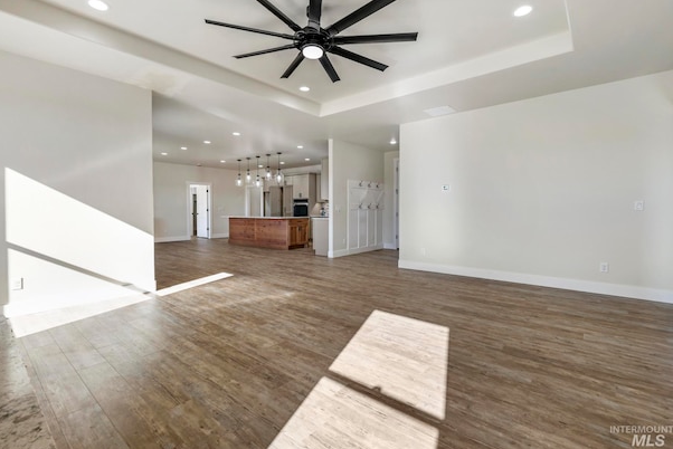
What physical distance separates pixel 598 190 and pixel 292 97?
4.55 m

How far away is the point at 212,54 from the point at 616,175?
528cm

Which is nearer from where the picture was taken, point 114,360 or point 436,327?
point 114,360

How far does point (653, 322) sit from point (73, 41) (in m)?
6.36

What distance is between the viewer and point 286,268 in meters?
5.93

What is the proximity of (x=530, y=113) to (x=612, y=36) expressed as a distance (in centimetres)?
167

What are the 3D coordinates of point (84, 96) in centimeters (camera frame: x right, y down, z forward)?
(-298, -151, 361)

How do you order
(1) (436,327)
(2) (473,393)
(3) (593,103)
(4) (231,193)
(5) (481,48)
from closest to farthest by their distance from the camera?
(2) (473,393), (1) (436,327), (5) (481,48), (3) (593,103), (4) (231,193)

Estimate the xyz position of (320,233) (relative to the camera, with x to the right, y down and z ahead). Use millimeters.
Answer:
(-409, 239, 7642)

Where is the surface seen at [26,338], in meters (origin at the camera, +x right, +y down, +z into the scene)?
(-2.72, 1.01, 2.65)

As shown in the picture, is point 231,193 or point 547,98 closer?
point 547,98

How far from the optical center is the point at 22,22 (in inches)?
105

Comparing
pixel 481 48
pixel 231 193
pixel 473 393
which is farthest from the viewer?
pixel 231 193

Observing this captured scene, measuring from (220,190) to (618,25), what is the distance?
38.0 feet

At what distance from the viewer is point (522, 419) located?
66.2 inches

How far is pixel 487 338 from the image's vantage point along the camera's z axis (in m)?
2.72

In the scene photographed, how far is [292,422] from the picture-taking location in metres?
1.63

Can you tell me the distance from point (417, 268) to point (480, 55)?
355 centimetres

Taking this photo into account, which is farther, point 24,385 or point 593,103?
point 593,103

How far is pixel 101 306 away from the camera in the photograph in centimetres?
356

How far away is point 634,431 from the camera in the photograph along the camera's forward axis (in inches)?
62.6

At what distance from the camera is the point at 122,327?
2938 millimetres

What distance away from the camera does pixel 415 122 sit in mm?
5711
